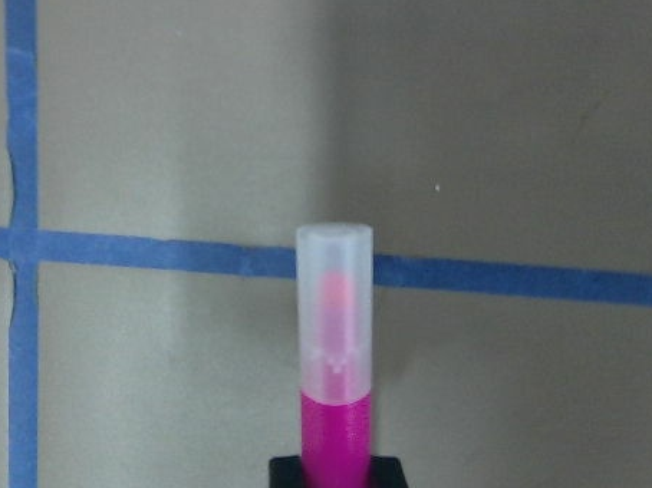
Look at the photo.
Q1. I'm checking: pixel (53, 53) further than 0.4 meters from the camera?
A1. Nope.

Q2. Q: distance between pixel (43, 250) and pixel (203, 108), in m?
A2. ~0.072 meters.

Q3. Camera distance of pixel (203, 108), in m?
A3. ~0.216 meters.

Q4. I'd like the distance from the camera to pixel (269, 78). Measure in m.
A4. ~0.215 meters.

